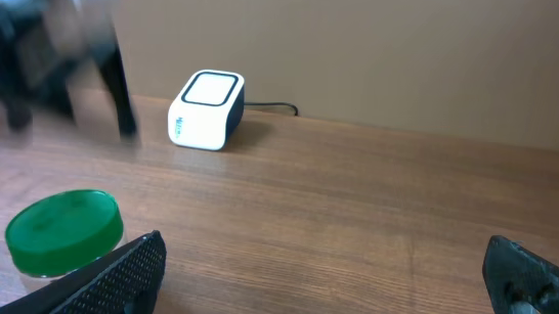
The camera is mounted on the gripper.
What side-to-side motion aligns the claw with the jar? Answer in inches. Answer in JSON. Count right as positive. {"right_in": -6.9}
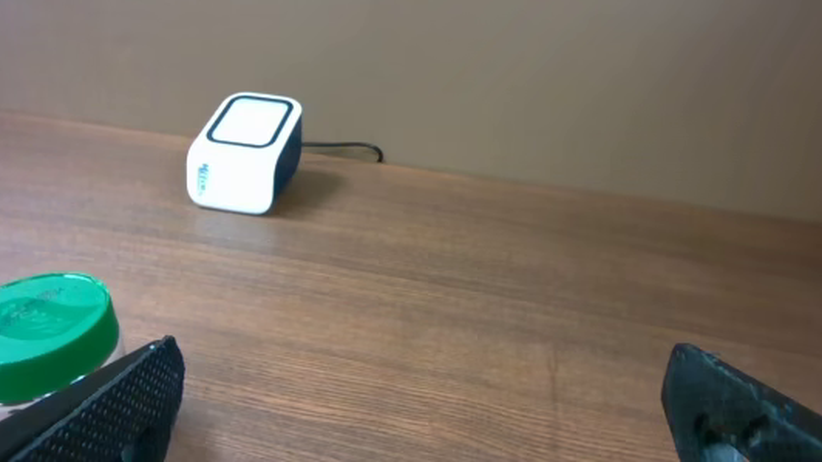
What side-to-side motion aligns the claw with the jar? Answer in inches. Answer in JSON. Use signs: + is right. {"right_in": -6.9}
